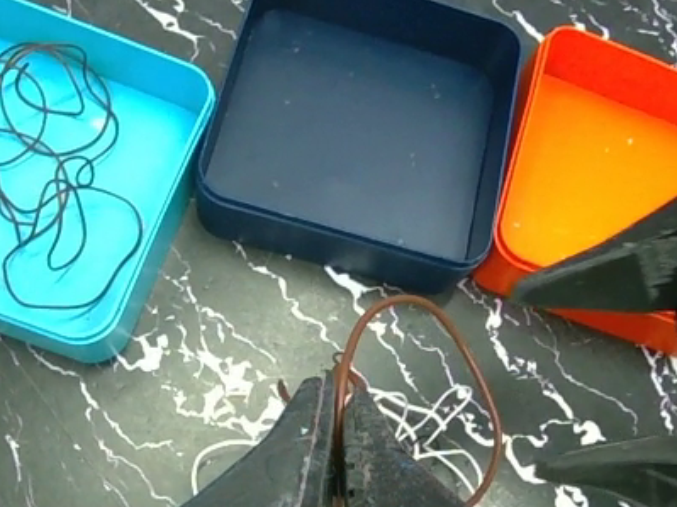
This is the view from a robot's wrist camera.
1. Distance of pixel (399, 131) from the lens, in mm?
529 mm
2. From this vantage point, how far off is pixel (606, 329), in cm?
50.0 cm
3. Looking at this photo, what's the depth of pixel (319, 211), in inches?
19.6 in
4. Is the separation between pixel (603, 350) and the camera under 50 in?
Yes
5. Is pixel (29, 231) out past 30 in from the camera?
No
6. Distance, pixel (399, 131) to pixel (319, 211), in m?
0.087 m
